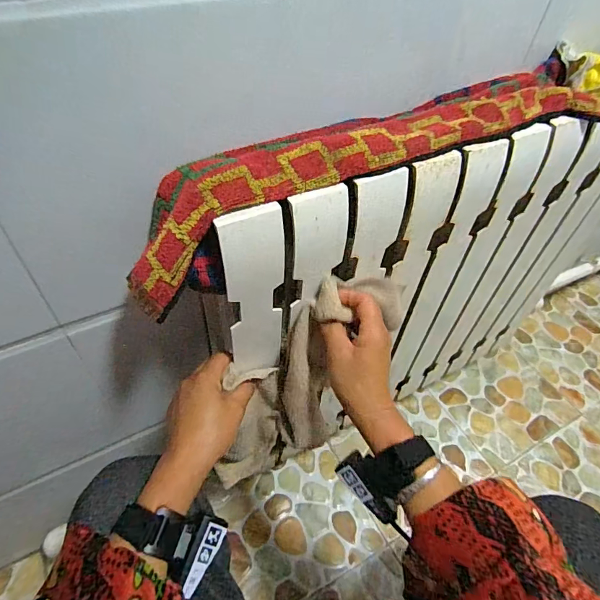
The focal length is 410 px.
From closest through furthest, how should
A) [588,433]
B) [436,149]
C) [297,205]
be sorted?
[297,205] < [436,149] < [588,433]

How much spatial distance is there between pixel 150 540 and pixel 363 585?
23.17 inches

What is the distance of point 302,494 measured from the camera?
87.4 centimetres

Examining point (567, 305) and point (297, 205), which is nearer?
point (297, 205)

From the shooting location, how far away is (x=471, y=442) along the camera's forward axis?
0.98 metres

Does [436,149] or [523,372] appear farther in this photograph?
[523,372]

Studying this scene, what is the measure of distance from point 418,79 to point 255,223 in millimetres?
259

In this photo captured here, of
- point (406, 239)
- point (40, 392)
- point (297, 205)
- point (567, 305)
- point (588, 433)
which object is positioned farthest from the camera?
point (567, 305)

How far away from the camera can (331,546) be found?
0.82m

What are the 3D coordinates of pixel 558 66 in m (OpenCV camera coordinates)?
(0.316, -0.288, 0.511)

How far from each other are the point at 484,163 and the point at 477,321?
0.40 m

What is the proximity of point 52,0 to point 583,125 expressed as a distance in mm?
556

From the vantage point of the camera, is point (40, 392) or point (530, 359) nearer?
point (40, 392)

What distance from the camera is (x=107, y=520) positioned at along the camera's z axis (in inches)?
15.67

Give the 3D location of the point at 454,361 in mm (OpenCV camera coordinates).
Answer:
(321, 126, 894)

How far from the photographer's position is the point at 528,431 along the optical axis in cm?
100.0

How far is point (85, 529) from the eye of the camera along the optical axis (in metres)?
0.34

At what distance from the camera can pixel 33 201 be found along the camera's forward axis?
0.34 meters

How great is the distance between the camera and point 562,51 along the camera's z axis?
0.51 m

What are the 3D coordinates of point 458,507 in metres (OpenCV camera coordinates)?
(0.132, 0.172, 0.364)

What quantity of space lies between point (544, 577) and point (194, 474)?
11.45 inches

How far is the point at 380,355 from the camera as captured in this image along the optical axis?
41.9cm

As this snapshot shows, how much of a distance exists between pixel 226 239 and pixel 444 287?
0.38 metres
